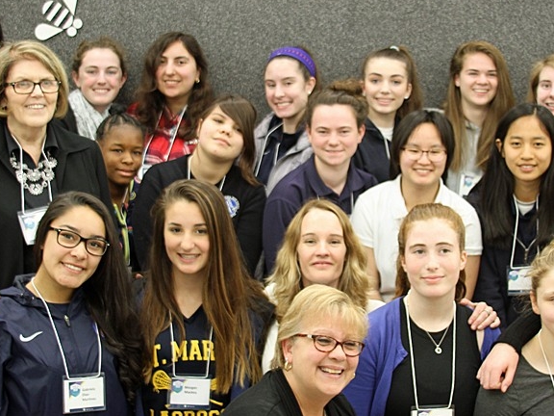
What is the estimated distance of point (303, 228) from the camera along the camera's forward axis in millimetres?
2617

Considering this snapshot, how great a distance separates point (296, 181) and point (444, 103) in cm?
91

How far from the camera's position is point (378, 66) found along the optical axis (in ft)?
11.4

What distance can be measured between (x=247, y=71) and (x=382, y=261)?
1.49 meters

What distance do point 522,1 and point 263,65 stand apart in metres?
1.19

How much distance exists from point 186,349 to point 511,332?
2.91ft

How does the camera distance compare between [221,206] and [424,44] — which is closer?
[221,206]

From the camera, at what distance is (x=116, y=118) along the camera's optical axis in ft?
11.2

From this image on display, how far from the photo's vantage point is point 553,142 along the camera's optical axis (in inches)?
111

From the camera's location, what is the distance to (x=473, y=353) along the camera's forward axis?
2398 mm

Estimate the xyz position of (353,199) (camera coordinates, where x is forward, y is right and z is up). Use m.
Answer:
(3.08, 0.27, 0.03)

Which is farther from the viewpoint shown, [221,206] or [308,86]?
[308,86]

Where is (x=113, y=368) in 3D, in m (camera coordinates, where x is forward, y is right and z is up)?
(2.38, -0.42, -0.42)

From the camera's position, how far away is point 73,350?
2333 mm

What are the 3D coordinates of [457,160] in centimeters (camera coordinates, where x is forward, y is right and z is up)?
(330, 68, 18)

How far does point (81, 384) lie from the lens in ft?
7.57

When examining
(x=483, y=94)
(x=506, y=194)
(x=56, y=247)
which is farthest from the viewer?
(x=483, y=94)

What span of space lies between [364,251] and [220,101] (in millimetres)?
799

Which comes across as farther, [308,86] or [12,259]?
[308,86]

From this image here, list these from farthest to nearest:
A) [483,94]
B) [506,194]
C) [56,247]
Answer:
[483,94] → [506,194] → [56,247]

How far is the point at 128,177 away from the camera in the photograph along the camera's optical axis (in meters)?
3.36

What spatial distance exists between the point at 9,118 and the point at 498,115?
1.81 metres

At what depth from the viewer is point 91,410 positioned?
2.31 metres
